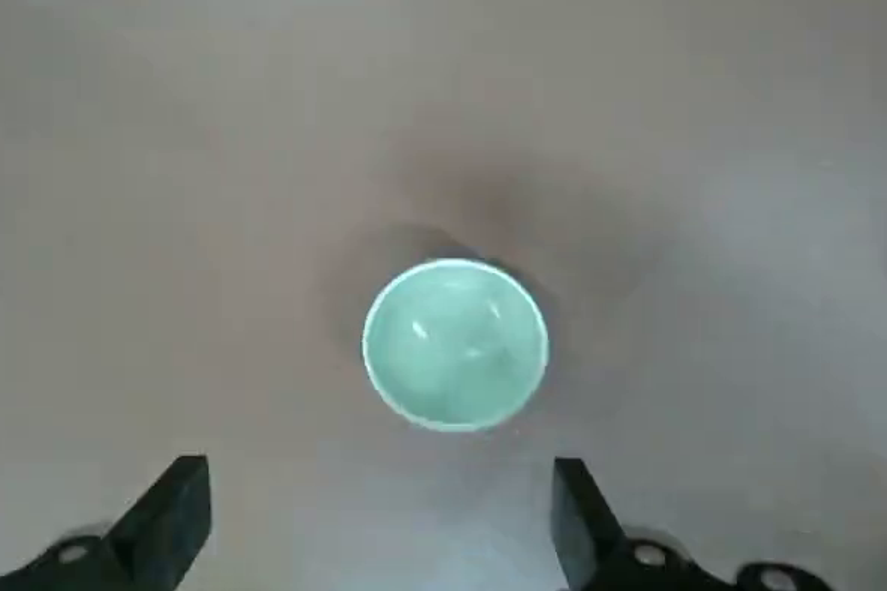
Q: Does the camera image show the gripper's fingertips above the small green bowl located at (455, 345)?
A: no
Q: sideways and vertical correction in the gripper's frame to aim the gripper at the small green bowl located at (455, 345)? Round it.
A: 3 centimeters to the right; 3 centimeters down
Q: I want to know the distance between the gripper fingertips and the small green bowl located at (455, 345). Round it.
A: 27 centimeters
